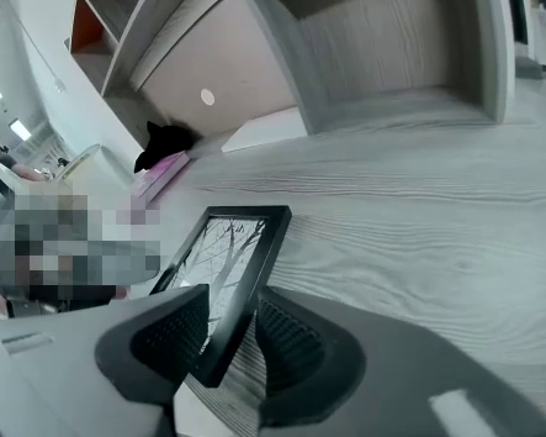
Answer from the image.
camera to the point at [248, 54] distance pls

about 11.6 inches

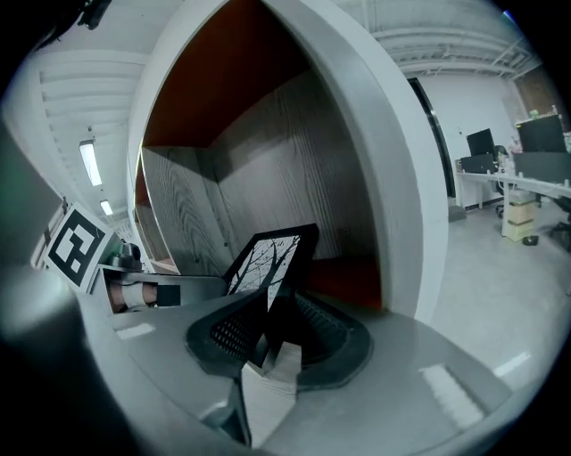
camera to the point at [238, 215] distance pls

about 9.9 inches

